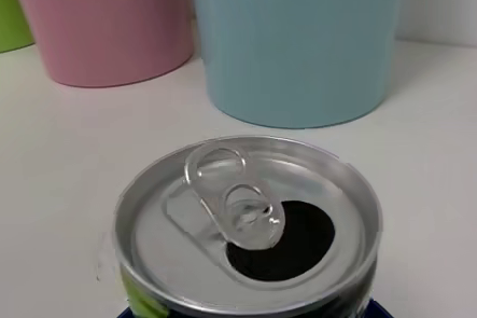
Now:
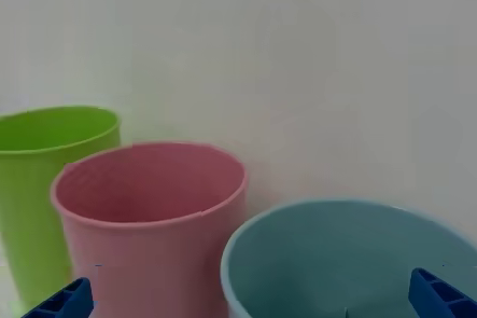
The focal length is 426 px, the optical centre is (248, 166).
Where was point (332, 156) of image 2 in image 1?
out of view
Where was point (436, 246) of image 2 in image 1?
out of view
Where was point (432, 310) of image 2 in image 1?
on the gripper
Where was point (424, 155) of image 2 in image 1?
out of view
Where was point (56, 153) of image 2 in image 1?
out of view
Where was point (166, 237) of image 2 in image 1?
out of view
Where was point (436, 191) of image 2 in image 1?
out of view
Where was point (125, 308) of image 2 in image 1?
out of view
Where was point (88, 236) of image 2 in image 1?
out of view
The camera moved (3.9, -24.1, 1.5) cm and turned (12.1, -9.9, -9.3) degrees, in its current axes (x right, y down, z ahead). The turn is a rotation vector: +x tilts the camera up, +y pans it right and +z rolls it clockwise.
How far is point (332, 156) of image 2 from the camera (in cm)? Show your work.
Same point in image 1: out of view, so can't triangulate
Depth by eye ≈ 39.8 cm
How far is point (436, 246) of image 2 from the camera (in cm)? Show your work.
Same point in image 1: out of view, so can't triangulate
Depth by eye ≈ 28.9 cm
